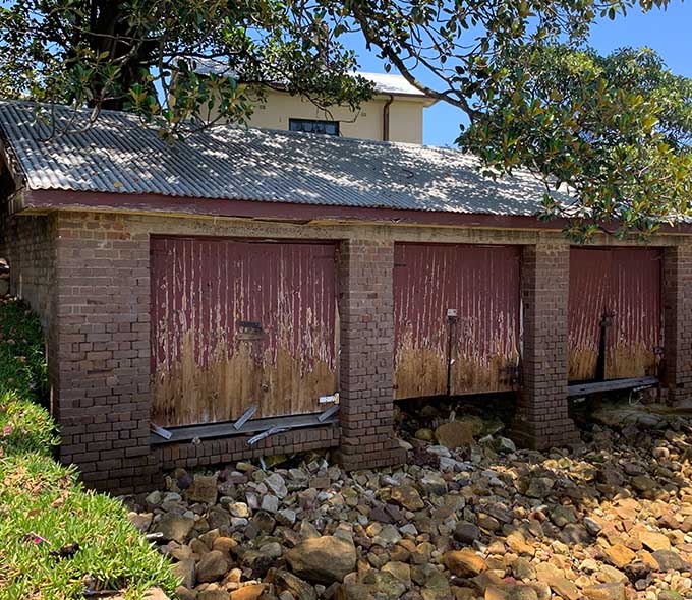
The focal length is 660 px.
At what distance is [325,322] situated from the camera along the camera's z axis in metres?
7.80

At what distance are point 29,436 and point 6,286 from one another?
477 cm

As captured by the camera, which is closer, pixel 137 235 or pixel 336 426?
pixel 137 235

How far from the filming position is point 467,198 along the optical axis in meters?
8.20

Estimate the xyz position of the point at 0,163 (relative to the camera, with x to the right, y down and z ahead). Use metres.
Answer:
(-4.32, -1.71, 8.23)

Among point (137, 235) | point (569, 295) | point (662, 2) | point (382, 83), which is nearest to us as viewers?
point (137, 235)

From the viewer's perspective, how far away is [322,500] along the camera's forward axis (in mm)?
6781

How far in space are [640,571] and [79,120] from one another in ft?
25.9

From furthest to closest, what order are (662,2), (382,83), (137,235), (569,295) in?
1. (382,83)
2. (569,295)
3. (662,2)
4. (137,235)

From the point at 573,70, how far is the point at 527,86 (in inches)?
224

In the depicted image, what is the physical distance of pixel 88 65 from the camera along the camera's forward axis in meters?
6.78

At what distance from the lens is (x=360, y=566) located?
5.50m

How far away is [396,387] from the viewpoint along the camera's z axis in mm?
8336

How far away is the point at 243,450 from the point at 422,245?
10.9 ft

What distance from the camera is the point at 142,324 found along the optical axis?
6.53 meters

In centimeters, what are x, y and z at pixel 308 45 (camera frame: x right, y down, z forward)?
(-47, -322, 830)

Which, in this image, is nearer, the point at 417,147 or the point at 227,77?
the point at 227,77

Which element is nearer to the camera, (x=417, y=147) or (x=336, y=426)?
(x=336, y=426)

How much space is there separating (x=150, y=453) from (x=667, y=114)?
18176 millimetres

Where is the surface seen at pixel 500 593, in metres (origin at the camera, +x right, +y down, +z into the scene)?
(1.21, 2.30, 5.15)

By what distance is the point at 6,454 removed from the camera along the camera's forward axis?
4820mm

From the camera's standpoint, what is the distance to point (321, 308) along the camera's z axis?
7.77 metres

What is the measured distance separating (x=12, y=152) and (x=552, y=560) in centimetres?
646
